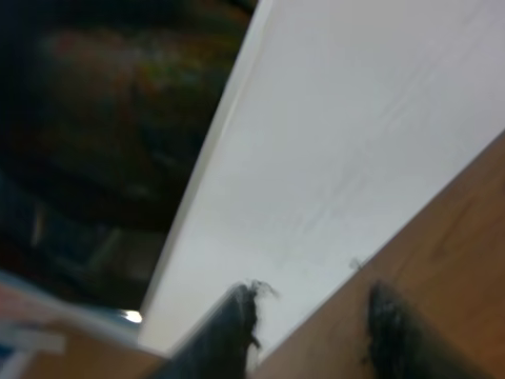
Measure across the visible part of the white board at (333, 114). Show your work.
True span: about 38.6 cm
Endpoints: (250, 27), (421, 206)
Apparent span = sqrt((421 - 250)^2 + (206 - 27)^2) = 248 px
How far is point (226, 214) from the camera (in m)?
0.651
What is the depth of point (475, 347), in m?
0.367
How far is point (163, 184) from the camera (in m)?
1.428
